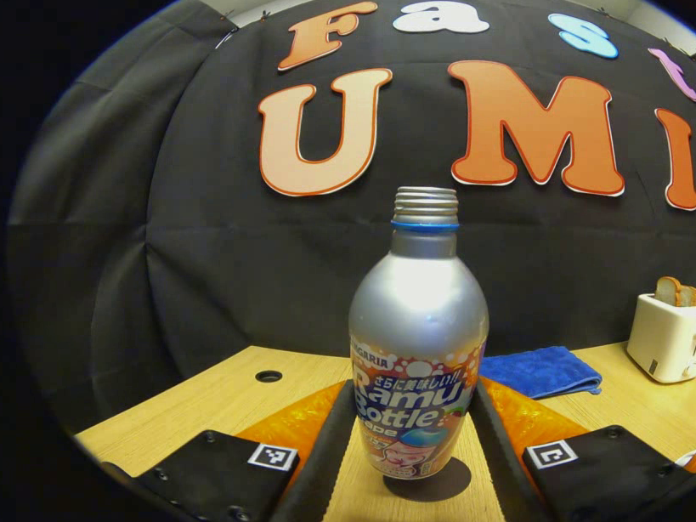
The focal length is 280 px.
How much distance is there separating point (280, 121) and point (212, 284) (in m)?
0.418

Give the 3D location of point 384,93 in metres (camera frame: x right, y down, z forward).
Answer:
(0.046, -0.347, 0.406)

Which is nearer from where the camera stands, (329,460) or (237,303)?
(329,460)

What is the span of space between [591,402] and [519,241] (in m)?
0.323

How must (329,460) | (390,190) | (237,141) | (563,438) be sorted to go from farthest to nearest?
(237,141), (390,190), (329,460), (563,438)

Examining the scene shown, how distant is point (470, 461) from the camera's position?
0.187 meters

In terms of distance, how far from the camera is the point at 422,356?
0.083 meters

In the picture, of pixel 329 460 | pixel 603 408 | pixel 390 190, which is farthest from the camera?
pixel 390 190

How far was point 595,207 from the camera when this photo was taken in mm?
337

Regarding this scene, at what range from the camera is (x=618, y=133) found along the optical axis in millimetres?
287

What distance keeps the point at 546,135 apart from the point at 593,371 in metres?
0.472

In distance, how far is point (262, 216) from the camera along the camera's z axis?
1.683ft

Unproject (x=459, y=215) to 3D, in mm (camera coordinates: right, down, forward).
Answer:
(176, -85, 405)

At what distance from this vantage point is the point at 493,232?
0.397 metres

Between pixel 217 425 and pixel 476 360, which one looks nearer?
pixel 476 360

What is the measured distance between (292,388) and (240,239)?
339 mm

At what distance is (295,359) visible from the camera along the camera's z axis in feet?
1.628

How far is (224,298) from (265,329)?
0.123m

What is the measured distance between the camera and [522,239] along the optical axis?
1.269 ft

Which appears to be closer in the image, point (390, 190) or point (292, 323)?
point (390, 190)

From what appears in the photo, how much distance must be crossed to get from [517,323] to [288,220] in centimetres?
47.5

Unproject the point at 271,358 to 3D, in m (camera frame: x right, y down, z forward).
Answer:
(-0.161, 0.215, 0.499)

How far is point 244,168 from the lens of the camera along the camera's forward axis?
1.709 ft
